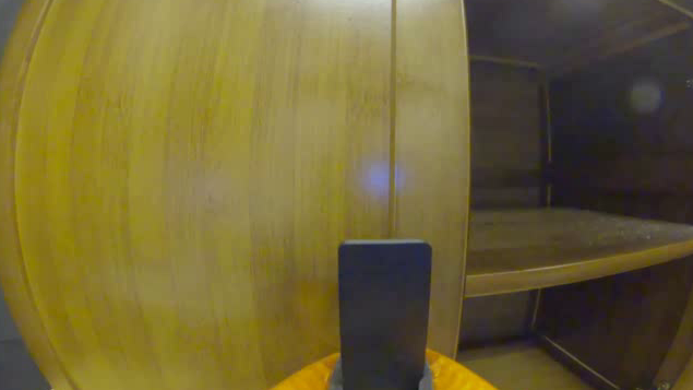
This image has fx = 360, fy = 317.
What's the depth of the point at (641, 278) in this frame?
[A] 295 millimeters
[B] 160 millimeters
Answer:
A
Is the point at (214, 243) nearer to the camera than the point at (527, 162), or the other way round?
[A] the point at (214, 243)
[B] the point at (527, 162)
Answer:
A
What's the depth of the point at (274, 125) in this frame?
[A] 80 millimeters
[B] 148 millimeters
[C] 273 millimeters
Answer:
B
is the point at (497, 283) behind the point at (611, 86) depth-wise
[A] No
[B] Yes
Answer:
A
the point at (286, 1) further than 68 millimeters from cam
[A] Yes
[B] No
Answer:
A
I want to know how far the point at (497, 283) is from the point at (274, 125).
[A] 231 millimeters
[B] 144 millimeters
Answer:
B
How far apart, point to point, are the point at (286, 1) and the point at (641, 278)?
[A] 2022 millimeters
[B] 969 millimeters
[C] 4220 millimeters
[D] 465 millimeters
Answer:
D
